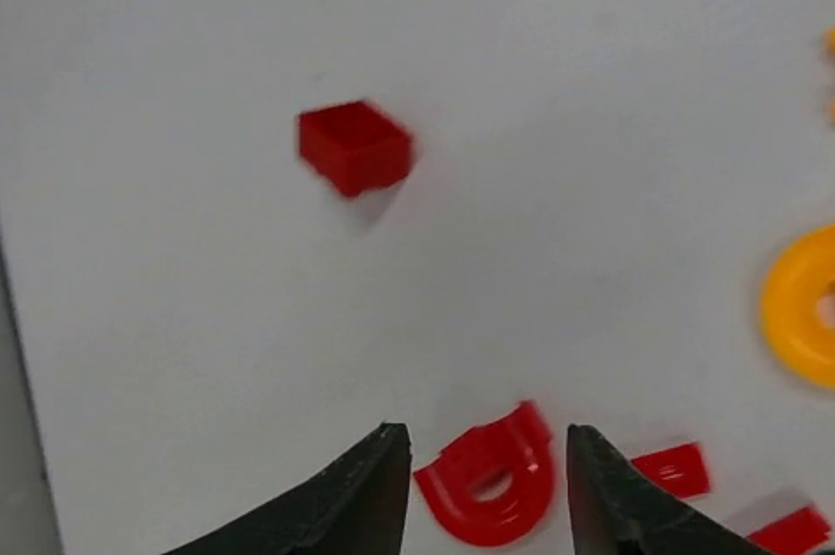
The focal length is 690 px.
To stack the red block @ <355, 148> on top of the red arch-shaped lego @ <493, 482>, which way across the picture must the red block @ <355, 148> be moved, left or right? right
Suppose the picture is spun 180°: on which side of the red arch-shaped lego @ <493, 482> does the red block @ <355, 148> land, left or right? right
